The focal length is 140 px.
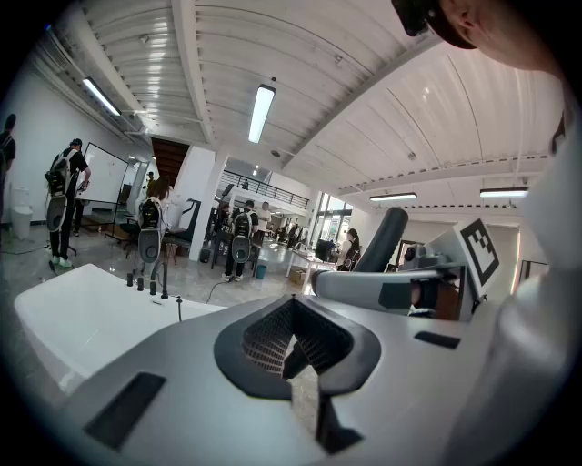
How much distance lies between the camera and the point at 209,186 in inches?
106.15

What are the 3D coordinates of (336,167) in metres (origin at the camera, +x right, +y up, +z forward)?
(0.975, 1.370, 2.811)

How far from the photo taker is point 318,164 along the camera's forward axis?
2880 millimetres

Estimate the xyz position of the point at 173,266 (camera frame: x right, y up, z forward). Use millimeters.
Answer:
(-2219, -684, 2056)

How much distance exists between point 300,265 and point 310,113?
371.7cm

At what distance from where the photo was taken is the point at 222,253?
283.7cm

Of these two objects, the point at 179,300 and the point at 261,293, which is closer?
the point at 179,300

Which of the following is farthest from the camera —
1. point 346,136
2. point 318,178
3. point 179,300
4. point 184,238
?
point 318,178

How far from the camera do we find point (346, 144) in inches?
77.06

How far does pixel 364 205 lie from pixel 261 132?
3859 millimetres

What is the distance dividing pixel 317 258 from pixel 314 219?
86.88 inches

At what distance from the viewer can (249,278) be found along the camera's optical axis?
283.1 centimetres

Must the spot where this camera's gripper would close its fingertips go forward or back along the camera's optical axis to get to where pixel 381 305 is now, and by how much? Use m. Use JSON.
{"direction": "back", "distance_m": 0.025}

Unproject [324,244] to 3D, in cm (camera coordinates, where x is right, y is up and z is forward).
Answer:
(71.2, -32.2, 296.8)

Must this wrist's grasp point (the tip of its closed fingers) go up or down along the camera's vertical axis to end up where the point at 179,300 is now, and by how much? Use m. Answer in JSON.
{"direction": "down", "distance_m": 0.429}

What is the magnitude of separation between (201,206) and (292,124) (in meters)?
2.44

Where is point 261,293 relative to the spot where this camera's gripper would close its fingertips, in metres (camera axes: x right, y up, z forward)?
(-0.557, -1.100, 2.208)

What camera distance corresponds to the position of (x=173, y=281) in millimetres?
1642

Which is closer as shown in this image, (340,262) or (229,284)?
(229,284)

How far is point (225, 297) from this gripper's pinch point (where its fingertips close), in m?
2.22

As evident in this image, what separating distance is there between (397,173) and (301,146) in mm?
1923

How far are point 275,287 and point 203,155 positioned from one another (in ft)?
12.13

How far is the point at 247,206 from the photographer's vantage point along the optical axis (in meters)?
2.44

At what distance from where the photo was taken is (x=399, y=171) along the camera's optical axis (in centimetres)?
209.1

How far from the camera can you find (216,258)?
3097 mm

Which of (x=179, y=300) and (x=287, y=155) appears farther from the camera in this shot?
(x=287, y=155)

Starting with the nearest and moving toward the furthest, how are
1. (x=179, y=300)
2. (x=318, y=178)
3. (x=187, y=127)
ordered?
1. (x=179, y=300)
2. (x=187, y=127)
3. (x=318, y=178)
